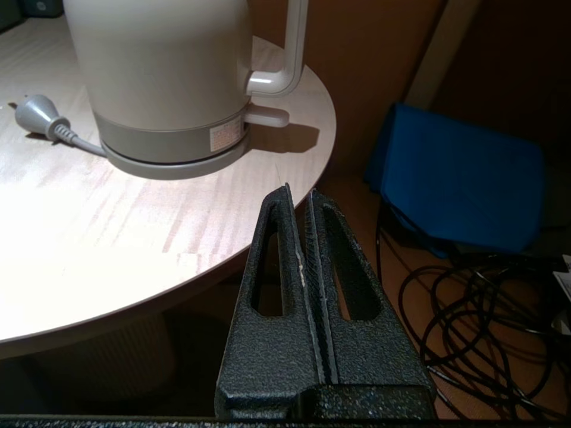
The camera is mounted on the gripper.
Depth reading at the spot at x=463, y=117? A rough figure will do. about 76 cm
Which one is more in the foreground, the spot at x=264, y=35 or the kettle @ x=158, y=64? the kettle @ x=158, y=64
